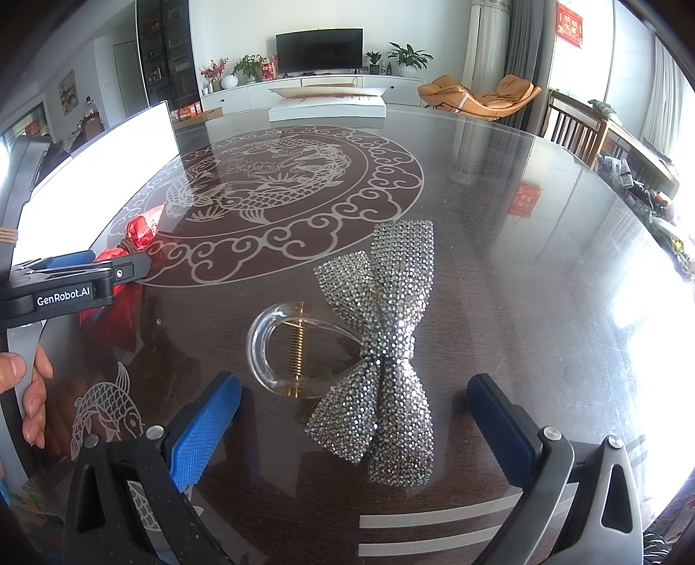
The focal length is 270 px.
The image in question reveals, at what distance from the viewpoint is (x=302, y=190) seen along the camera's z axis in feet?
0.704

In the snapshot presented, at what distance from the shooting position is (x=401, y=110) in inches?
17.00

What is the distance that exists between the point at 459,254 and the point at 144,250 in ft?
0.808

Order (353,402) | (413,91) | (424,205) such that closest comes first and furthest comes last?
1. (353,402)
2. (424,205)
3. (413,91)

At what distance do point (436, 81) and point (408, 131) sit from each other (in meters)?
2.143

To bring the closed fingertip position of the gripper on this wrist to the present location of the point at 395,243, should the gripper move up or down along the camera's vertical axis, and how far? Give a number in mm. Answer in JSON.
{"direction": "up", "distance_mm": 57}

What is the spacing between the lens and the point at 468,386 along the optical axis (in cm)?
10.7

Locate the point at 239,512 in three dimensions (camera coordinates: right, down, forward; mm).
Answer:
(-46, 88, 77)

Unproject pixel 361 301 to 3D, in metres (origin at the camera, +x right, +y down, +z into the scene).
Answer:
(0.003, 0.001, 0.090)

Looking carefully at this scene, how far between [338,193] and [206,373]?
0.554 feet

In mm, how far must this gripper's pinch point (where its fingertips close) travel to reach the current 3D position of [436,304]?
58

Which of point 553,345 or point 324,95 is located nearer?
point 553,345

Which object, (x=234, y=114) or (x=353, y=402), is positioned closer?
(x=353, y=402)

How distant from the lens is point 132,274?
5.33 inches

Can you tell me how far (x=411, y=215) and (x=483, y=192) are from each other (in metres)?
0.099

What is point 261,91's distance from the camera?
2043 millimetres

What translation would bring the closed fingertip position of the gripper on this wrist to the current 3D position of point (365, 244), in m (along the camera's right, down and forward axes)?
(0.008, -0.072, 0.043)

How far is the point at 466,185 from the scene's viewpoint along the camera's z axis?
23.1 centimetres

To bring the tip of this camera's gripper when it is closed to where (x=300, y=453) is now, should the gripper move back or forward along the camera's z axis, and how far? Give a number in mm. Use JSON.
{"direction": "back", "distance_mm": 33}

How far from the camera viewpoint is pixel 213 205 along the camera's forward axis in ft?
0.677

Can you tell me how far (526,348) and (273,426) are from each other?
13.5 cm

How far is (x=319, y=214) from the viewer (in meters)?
0.192

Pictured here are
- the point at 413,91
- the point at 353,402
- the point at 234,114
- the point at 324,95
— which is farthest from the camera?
the point at 413,91

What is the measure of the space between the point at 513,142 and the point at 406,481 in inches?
21.20

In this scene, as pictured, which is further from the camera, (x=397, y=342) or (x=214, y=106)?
(x=214, y=106)

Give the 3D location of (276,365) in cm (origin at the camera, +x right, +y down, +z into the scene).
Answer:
(-3.5, 3.1, 12.0)

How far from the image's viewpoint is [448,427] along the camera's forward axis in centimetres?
10.2
